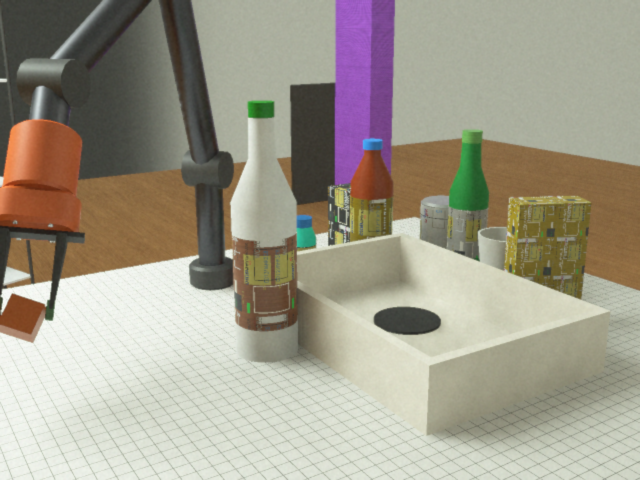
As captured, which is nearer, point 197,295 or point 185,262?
point 197,295

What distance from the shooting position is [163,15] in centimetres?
94.9

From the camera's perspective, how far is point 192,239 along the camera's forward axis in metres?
3.76

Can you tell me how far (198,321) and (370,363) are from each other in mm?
303

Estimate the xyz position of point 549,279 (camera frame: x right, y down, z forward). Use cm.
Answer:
(29.6, 5.1, 94.3)

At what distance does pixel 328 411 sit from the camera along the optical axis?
2.475 ft

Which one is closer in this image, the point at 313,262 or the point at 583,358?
the point at 583,358

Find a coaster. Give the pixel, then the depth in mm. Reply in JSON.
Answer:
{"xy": [407, 320], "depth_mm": 969}

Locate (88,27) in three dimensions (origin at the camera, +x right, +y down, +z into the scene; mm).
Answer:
(-268, -246, 846)

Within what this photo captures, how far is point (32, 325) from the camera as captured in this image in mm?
712

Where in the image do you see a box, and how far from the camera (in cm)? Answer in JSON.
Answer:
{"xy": [548, 241], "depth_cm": 92.9}

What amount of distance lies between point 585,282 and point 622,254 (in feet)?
8.46

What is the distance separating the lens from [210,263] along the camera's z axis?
3.612 feet

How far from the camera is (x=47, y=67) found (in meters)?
0.81

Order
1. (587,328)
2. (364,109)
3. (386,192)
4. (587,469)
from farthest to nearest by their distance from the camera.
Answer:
(364,109), (386,192), (587,328), (587,469)

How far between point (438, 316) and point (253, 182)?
1.085 ft

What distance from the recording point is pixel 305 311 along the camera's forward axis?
2.901 feet

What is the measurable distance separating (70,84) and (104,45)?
7.1 centimetres

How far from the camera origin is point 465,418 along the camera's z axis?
0.73m
